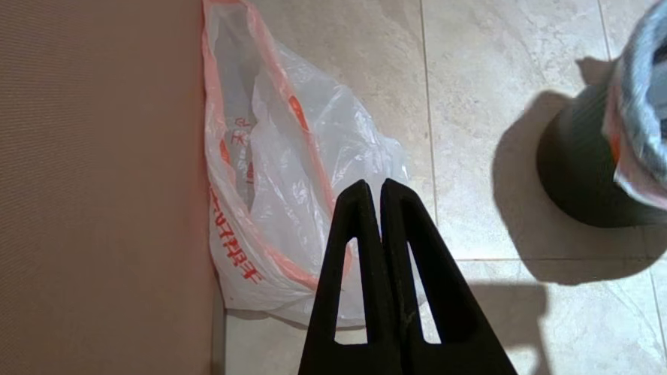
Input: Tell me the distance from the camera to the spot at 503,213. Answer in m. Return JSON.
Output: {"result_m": 0.734}
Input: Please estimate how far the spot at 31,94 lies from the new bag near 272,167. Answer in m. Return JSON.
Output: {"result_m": 0.345}
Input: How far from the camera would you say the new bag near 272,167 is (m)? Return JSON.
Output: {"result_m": 0.573}
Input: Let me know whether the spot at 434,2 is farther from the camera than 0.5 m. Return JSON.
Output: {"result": true}
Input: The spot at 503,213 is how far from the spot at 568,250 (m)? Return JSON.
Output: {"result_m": 0.107}
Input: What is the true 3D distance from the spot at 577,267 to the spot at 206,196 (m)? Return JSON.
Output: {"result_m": 0.534}
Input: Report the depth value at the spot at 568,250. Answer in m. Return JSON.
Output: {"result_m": 0.716}
